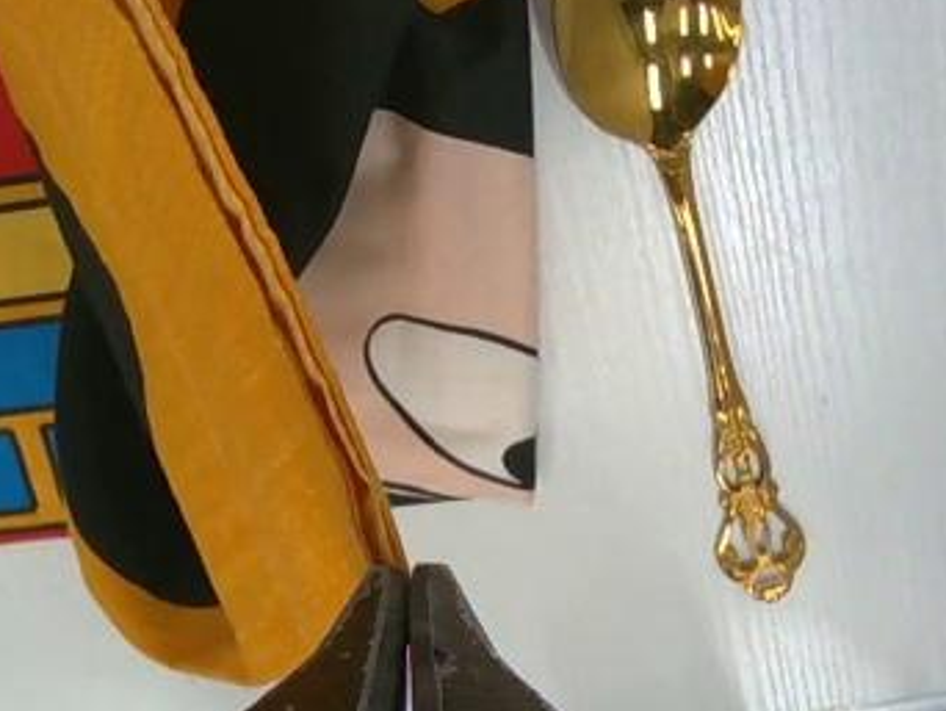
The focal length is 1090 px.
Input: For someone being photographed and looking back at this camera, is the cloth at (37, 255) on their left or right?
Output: right
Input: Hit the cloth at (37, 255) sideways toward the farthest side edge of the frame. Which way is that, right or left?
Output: right
